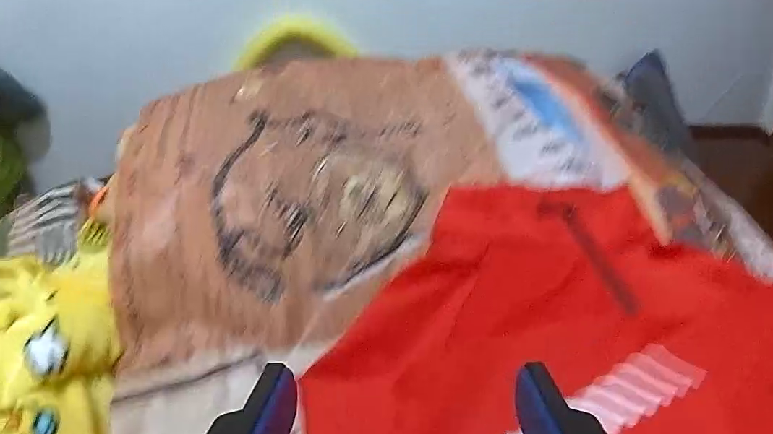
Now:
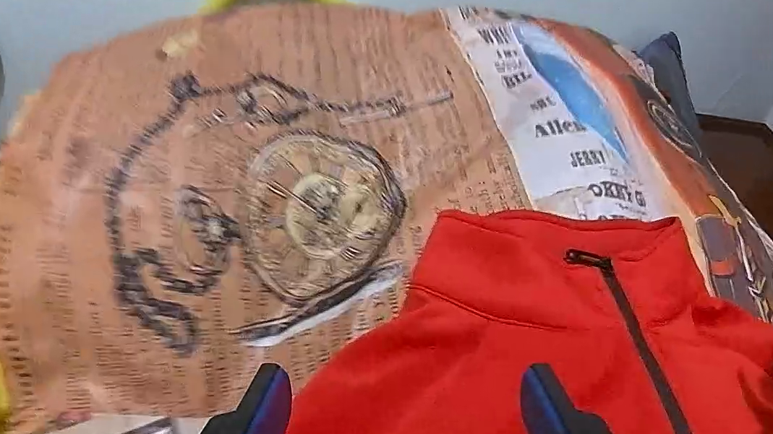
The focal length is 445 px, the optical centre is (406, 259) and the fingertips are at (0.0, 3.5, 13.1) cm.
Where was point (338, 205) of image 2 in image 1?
[377, 196]
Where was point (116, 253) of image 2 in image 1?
[216, 233]
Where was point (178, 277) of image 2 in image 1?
[264, 249]
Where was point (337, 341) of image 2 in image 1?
[383, 284]
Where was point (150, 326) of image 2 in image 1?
[243, 284]
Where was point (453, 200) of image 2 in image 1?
[457, 182]
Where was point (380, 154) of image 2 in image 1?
[405, 160]
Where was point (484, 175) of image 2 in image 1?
[480, 170]
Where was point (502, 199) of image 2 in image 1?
[493, 182]
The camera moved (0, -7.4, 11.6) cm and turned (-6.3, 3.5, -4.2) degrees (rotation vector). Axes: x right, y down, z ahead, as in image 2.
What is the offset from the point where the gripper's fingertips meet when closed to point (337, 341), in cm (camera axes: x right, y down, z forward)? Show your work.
Match in image 1: (383, 284)
Lens distortion: small
Corrected for the turn = (383, 284) rotated by (6.3, -3.5, 4.2) degrees = (356, 232)
Shift in y = 232 - 341 = -109 px
Pixels from centre = 232 - 259 = -27 px
Depth = (focal length * move down - pixels from centre * move ahead) / shift = (445 * (-7.4) - (-27) * 11.6) / (-109) = (-3293 - (-313.2)) / (-109) = -2979.8 / (-109) = 27.3 cm
Right of the camera = (x - centre x) * depth / focal length = (337 - 406) * 27.3 / 445 = -4.2 cm
Down from the camera = (y - centre y) * depth / focal length = (341 - 259) * 27.3 / 445 = 5.0 cm
Offset = (right, down, depth) - fingertips = (-4.2, 5.0, 27.3) - (0.0, 3.5, 13.1) = (-4.2, 1.5, 14.2) cm
Between the fingers? no
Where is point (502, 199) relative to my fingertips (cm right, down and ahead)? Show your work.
Match in image 1: (493, 182)
Lens distortion: small
Corrected for the turn = (493, 182) rotated by (6.3, -3.5, 4.2) degrees = (474, 137)
Shift in y = 137 - 199 = -62 px
Pixels from centre = 137 - 259 = -122 px
Depth = (focal length * move down - pixels from centre * move ahead) / shift = (445 * (-7.4) - (-122) * 11.6) / (-62) = (-3293 - (-1415.2)) / (-62) = -1877.8 / (-62) = 30.3 cm
Right of the camera ~ 6.7 cm
Down from the camera ~ -4.2 cm
Offset = (right, down, depth) - fingertips = (6.7, -4.2, 30.3) - (0.0, 3.5, 13.1) = (6.7, -7.7, 17.2) cm
Between the fingers? no
